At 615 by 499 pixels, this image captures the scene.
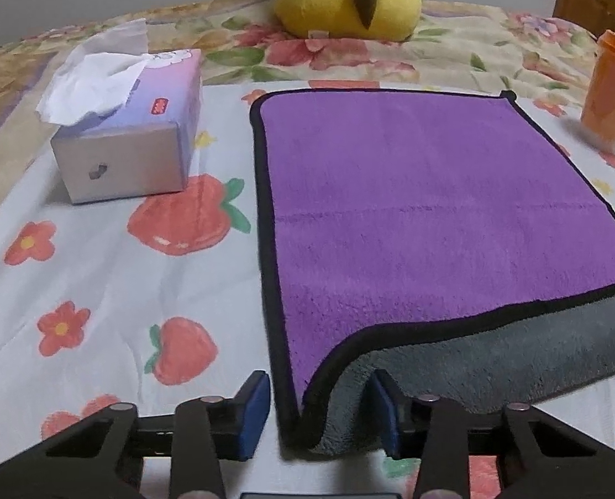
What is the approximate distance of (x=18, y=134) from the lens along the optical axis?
36.1cm

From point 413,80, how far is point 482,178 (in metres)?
0.247

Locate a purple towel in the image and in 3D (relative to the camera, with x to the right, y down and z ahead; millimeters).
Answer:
(419, 202), at (74, -32, 266)

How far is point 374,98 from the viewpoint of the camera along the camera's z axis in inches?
14.92

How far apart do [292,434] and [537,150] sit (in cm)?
33.6

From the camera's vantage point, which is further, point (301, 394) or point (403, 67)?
point (403, 67)

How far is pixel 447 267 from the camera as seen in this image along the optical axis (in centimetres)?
22.6

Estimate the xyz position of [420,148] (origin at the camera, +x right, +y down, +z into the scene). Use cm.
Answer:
(8.9, -8.2, 31.6)

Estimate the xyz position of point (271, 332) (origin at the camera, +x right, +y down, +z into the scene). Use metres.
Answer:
(-0.017, 0.039, 0.192)

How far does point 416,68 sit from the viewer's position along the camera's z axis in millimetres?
516

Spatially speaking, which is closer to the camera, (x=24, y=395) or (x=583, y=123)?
(x=24, y=395)

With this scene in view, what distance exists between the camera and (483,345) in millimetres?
167

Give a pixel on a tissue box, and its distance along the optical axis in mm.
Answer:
(131, 152), 241 mm

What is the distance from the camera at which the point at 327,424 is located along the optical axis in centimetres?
13.8

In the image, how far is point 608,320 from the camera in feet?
0.608

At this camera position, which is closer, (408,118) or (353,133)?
(353,133)

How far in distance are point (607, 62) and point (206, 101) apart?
16.45 inches

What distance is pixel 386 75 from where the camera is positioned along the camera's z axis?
19.10 inches
